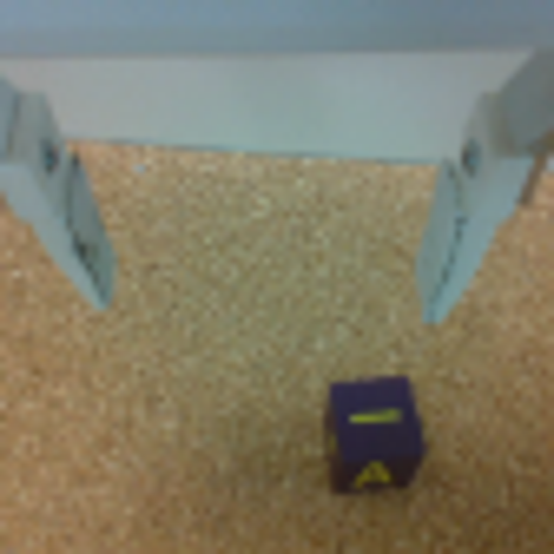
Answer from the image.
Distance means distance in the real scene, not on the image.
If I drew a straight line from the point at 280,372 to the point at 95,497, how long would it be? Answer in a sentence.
Taking depth into account, the point at 280,372 and the point at 95,497 are 9.8 cm apart.
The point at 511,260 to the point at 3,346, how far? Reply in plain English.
Straight-line distance, the point at 511,260 to the point at 3,346: 26.5 cm.
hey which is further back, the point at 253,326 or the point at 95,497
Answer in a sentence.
Of the point at 253,326 and the point at 95,497, the one with the larger depth is the point at 253,326.
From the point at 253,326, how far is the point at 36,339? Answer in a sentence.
The distance of the point at 253,326 from the point at 36,339 is about 10.5 cm.
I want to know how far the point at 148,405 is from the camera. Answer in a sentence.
The point at 148,405 appears at a camera distance of 31.8 cm.
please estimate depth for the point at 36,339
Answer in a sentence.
Along the camera's viewing axis, the point at 36,339 is 33.7 cm out.
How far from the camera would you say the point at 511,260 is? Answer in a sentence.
By my estimate, the point at 511,260 is 38.0 cm from the camera.
